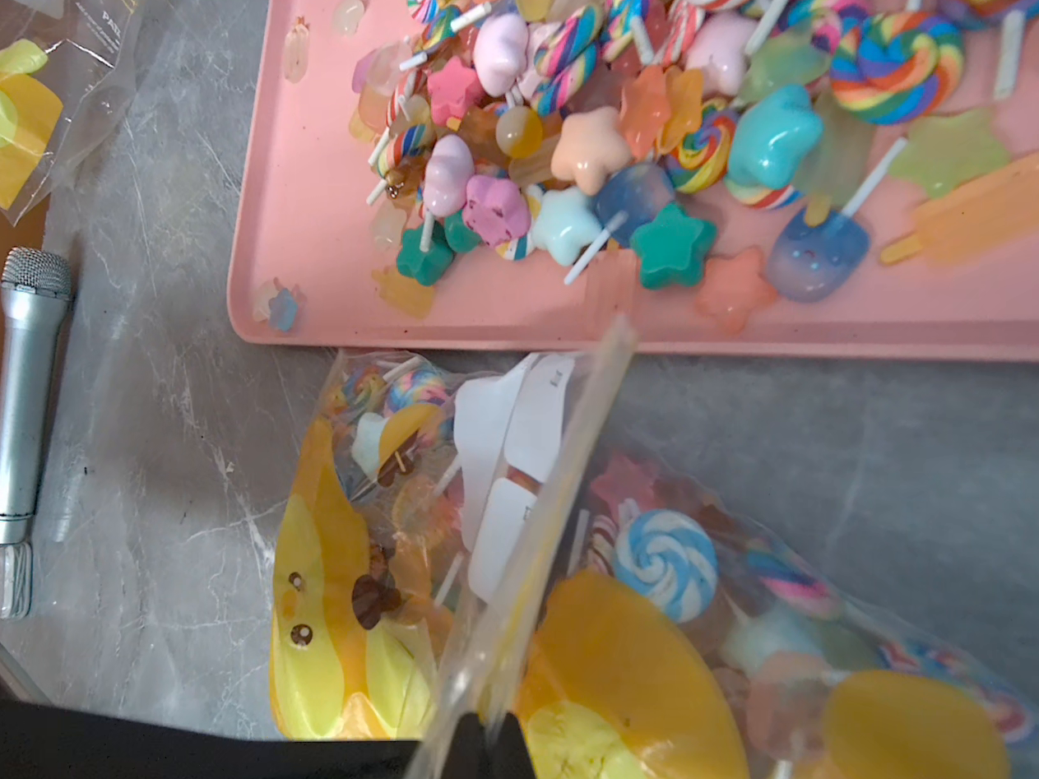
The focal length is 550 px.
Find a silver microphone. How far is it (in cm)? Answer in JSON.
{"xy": [36, 280], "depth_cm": 45.1}
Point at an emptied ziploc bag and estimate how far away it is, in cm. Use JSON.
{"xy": [41, 95], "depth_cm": 41.7}
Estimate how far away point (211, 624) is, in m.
0.31
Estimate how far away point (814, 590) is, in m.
0.13
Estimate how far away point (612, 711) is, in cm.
13.5
